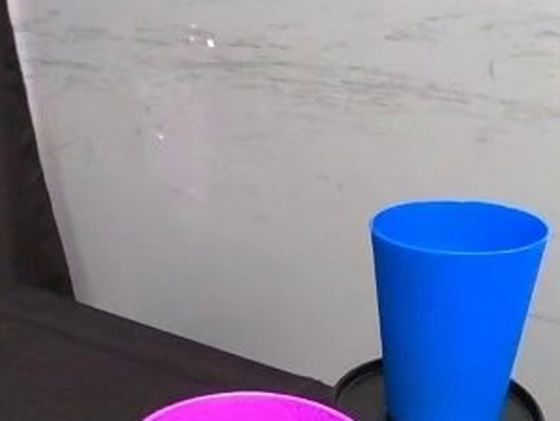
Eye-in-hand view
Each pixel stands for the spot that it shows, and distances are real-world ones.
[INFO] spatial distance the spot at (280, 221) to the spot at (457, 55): 26.5 cm
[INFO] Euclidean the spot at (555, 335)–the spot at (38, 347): 45.3 cm
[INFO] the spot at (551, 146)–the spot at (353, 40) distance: 20.2 cm
